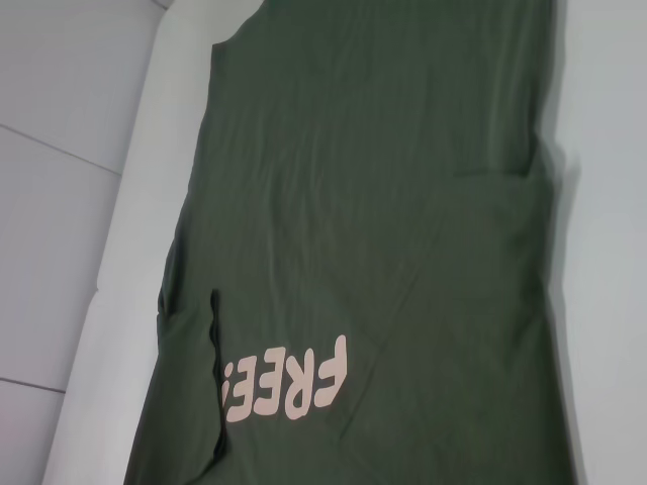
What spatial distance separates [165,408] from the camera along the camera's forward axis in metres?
0.603

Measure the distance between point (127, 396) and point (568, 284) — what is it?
561mm

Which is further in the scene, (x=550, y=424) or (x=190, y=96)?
(x=190, y=96)

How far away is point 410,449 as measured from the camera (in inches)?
13.45

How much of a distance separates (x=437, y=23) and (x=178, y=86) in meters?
0.608

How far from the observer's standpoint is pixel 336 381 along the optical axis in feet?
1.357

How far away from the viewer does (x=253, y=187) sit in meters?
0.623

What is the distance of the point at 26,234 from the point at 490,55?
0.812 meters

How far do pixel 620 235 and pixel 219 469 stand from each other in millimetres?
354

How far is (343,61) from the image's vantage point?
1.840ft

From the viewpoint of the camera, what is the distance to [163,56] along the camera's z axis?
1119mm

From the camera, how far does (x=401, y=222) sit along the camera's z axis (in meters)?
0.415

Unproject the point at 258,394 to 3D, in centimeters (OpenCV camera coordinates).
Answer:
(-5.6, 11.9, 48.5)

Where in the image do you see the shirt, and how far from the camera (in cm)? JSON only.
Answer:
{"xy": [384, 201], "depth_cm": 43.8}

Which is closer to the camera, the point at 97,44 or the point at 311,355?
the point at 311,355

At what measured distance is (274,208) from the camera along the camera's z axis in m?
0.570

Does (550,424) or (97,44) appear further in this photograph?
(97,44)

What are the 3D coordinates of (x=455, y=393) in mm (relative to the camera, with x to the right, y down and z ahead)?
(67, 80, 329)
